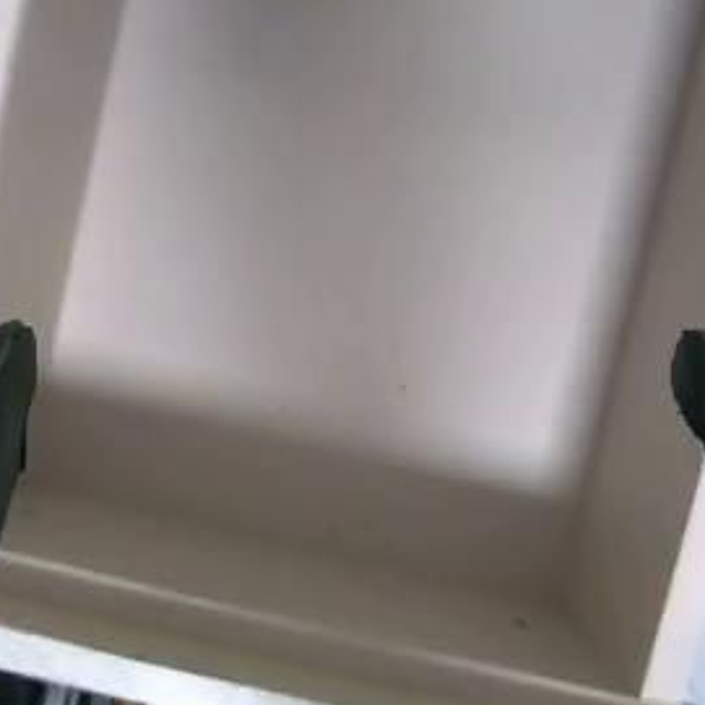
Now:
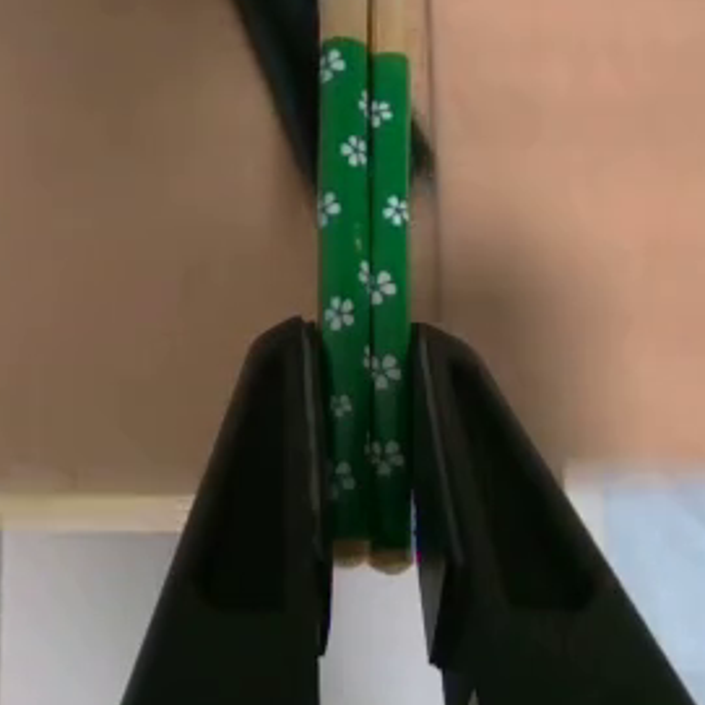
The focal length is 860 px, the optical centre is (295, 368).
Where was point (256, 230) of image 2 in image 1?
out of view
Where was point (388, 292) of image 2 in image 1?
out of view
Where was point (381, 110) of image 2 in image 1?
out of view
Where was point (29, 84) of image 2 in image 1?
out of view
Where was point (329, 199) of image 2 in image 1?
out of view
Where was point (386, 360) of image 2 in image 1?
out of view
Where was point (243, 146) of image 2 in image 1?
out of view
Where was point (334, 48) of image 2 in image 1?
out of view
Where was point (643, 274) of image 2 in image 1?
out of view
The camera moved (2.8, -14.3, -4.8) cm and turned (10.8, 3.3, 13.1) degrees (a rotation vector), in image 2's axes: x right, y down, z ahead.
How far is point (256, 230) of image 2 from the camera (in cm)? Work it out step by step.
In image 1: out of view, so can't triangulate
Depth by eye ≈ 15.6 cm
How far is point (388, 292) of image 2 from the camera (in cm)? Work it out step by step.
In image 1: out of view, so can't triangulate
Depth by eye ≈ 13.2 cm
